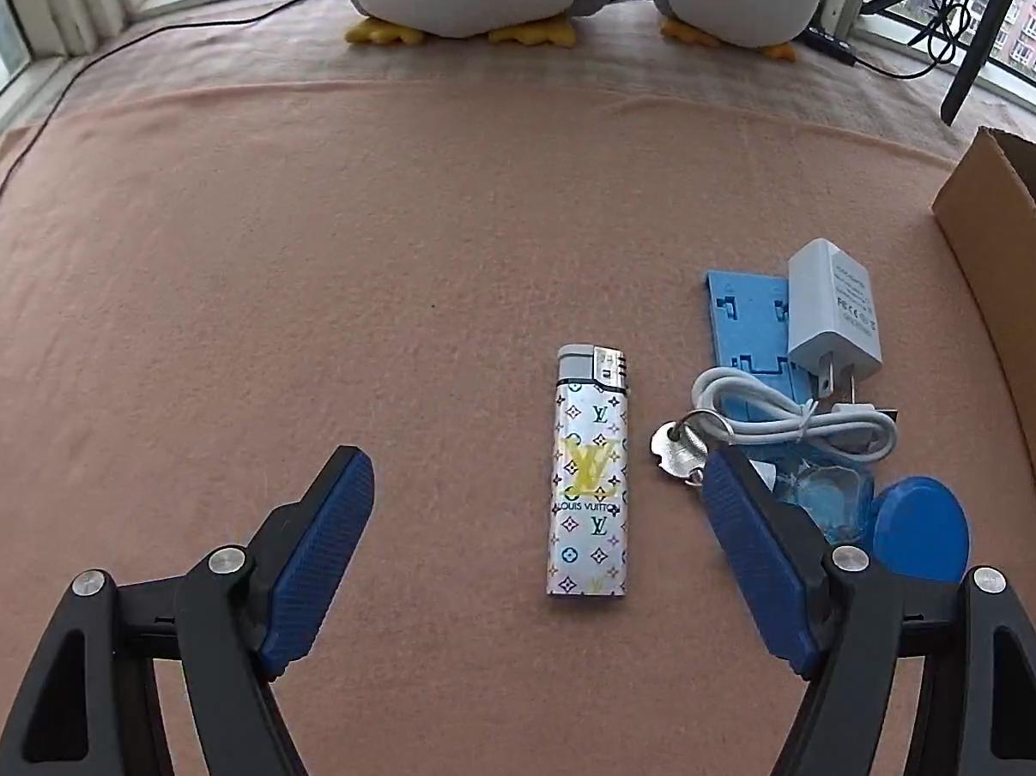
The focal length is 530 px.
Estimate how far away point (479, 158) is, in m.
0.234
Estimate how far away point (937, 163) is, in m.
0.265
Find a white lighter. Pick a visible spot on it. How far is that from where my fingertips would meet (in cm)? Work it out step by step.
Where the fingertips would meet: at (538, 448), depth ≈ 13.1 cm
White lighter: at (590, 398), depth ≈ 15.9 cm
Ahead = object depth - fingertip depth = 15.9 - 13.1 = 2.8 cm
Right of the fingertips ≈ 1.6 cm
Down from the fingertips ≈ -0.8 cm
Straight-line distance = √(ahead² + right² + down²) = √(2.8² + 1.6² + (-0.8)²) = 3.3 cm
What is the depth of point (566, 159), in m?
0.235
